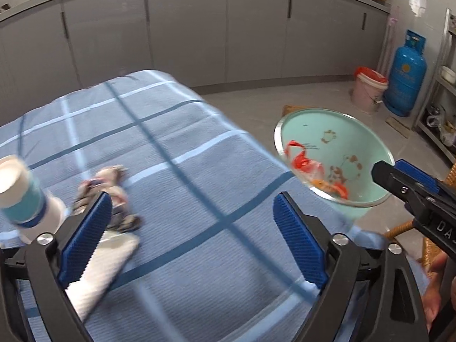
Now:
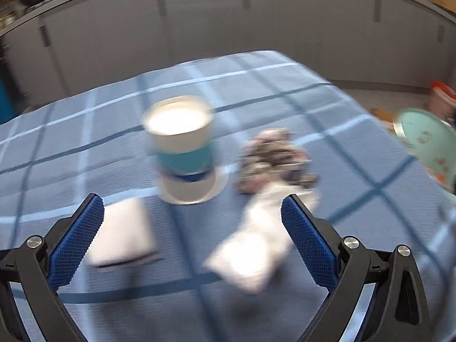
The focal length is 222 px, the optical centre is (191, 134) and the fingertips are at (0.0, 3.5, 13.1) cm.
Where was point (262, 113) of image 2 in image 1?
[110, 148]
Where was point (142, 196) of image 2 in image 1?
[7, 238]
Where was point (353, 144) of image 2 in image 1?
[205, 170]
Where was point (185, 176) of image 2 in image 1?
[22, 224]
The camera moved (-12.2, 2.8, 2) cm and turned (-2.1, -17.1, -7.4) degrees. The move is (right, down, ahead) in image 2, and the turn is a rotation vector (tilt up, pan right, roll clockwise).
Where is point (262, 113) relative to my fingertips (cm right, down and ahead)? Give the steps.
Same point in image 1: (110, 148)
Lens distortion: too large to triangulate
Depth by eye ≈ 30.3 cm
Right of the camera ≈ 10.0 cm
Down from the camera ≈ -2.9 cm
From the fingertips = (right, down, depth) - fingertips = (10.0, -2.9, 30.3) - (0.0, 3.5, 13.1) = (10.0, -6.4, 17.2) cm
Would closing now pinch that exact spot? no
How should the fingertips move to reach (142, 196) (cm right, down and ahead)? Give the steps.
Same point in image 1: (7, 238)
Lens distortion: too large to triangulate
Depth by eye ≈ 22.0 cm
Right of the camera ≈ -5.1 cm
Down from the camera ≈ 6.4 cm
From the fingertips = (right, down, depth) - fingertips = (-5.1, 6.4, 22.0) - (0.0, 3.5, 13.1) = (-5.1, 2.9, 8.9) cm
Would closing now pinch that exact spot? no
